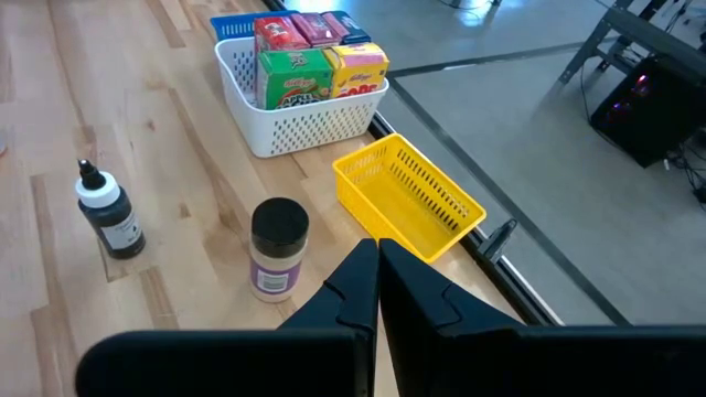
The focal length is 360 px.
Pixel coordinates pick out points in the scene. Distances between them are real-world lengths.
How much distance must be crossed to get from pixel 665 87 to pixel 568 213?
3.156 ft

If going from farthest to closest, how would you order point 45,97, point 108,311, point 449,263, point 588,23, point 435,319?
1. point 588,23
2. point 45,97
3. point 449,263
4. point 108,311
5. point 435,319

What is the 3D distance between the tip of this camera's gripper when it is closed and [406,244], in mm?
256

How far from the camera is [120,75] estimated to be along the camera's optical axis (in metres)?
0.498

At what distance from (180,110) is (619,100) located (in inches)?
100.32

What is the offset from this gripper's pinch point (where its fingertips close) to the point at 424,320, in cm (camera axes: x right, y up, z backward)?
(0.3, -0.3, 4.5)

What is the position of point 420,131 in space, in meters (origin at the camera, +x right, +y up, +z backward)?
(0.377, 0.353, -1.929)

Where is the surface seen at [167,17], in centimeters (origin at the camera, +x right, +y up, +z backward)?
(-31.3, 30.9, -61.1)

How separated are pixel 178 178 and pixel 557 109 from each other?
2.570 m

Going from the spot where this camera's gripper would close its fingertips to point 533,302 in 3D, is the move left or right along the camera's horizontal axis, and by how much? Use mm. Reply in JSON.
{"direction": "right", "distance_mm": 191}

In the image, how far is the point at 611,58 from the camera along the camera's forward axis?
8.133ft

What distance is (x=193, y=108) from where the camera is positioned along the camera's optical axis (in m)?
0.488

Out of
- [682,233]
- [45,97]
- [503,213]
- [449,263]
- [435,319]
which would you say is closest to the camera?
[435,319]

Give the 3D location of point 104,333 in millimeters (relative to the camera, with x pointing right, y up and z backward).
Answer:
(-208, -115, -302)

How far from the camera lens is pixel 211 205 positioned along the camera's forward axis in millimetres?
401

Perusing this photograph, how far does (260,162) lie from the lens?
45.4 centimetres

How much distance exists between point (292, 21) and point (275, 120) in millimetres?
139

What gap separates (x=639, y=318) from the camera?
1470 millimetres

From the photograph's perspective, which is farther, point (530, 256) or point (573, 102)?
point (573, 102)

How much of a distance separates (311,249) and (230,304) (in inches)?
3.95

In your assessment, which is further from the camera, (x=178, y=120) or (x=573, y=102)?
(x=573, y=102)

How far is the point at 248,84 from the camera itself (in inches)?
19.74

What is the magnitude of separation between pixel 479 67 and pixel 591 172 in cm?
101.9

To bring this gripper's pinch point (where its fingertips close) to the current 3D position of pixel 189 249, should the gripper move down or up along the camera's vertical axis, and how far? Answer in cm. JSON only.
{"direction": "down", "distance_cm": 3.4}

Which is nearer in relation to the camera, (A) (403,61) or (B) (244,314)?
(B) (244,314)

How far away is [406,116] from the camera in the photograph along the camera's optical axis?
1.990m

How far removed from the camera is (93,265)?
0.334 meters
